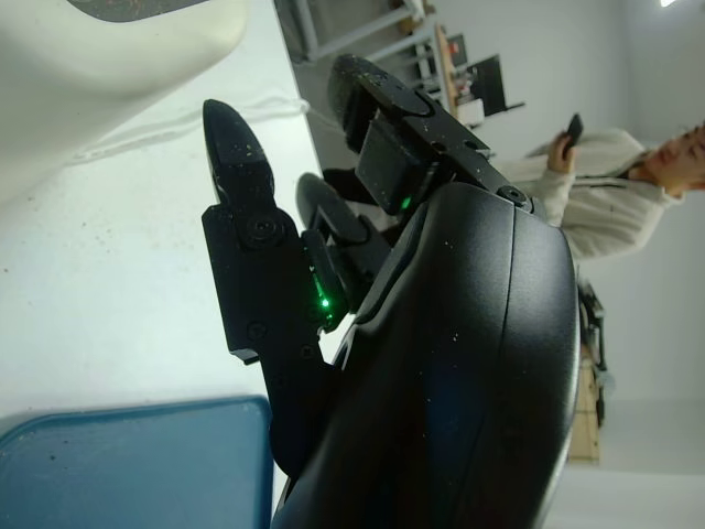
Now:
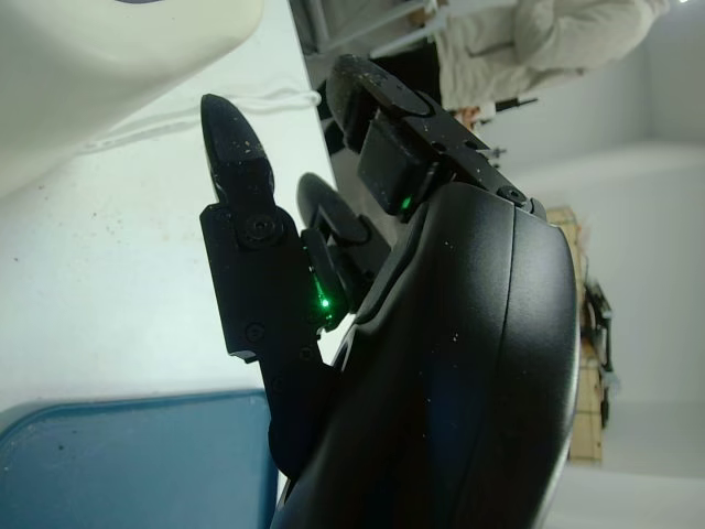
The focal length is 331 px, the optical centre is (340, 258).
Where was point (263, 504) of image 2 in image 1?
[258, 512]
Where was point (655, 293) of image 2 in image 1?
[646, 292]
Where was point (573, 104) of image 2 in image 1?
[559, 108]
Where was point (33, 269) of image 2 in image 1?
[23, 279]
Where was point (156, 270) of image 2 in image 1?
[147, 278]
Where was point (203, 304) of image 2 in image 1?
[194, 312]
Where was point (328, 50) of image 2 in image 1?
[318, 58]
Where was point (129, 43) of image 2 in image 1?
[115, 58]
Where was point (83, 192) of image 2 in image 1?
[72, 202]
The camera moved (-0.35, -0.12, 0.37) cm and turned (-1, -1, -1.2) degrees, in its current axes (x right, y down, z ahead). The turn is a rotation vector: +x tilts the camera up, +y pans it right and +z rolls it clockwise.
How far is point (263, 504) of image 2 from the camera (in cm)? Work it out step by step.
Match in image 1: (258, 512)
Lens distortion: small
Corrected for the turn = (258, 512) rotated by (1, 1, 1.2) degrees = (260, 500)
Parallax in y = 500 - 504 = -4 px, too small to triangulate
Depth by eye ≈ 31.2 cm
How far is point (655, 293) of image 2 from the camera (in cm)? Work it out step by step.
Match in image 1: (646, 292)
Lens distortion: small
Corrected for the turn = (646, 292) rotated by (1, 1, 1.2) degrees = (656, 293)
Parallax in x = 656 - 655 = 1 px, too small to triangulate
Depth by eye ≈ 281.3 cm
